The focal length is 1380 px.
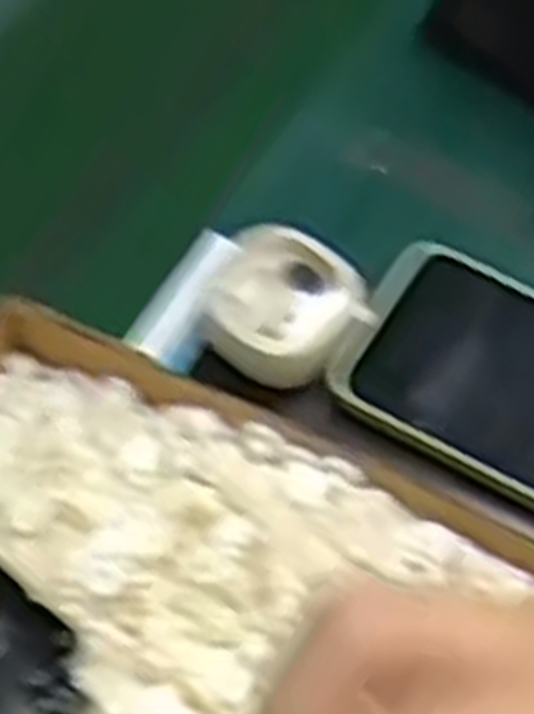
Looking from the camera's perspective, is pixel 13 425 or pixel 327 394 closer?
pixel 13 425

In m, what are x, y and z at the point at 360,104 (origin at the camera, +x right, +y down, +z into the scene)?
(0.040, -0.106, 0.612)

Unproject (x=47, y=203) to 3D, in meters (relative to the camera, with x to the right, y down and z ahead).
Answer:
(-0.109, -0.075, 0.707)

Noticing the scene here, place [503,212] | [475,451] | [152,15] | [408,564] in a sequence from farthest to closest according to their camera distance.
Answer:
1. [152,15]
2. [503,212]
3. [475,451]
4. [408,564]

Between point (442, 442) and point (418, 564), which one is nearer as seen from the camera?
point (418, 564)

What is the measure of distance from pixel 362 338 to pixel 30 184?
26.2cm

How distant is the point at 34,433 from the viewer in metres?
0.44

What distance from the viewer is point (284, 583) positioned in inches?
16.23

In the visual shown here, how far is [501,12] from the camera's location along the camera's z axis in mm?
560

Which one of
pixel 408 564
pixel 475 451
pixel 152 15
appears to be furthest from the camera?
pixel 152 15

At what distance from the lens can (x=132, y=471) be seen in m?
0.43

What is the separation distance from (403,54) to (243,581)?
10.33 inches

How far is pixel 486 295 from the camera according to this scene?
51.1 cm

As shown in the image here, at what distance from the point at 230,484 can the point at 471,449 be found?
9.8 centimetres

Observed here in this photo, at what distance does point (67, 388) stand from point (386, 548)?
0.379ft

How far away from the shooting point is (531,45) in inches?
21.88

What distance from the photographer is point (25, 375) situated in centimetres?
45.2

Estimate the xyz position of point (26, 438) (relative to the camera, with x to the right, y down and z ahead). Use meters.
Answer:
(-0.076, 0.026, 0.437)

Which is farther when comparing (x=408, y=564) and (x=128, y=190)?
(x=128, y=190)

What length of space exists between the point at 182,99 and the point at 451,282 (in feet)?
0.65

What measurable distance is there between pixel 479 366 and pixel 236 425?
10.3 cm

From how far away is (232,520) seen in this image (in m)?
0.42

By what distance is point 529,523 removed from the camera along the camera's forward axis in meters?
0.48
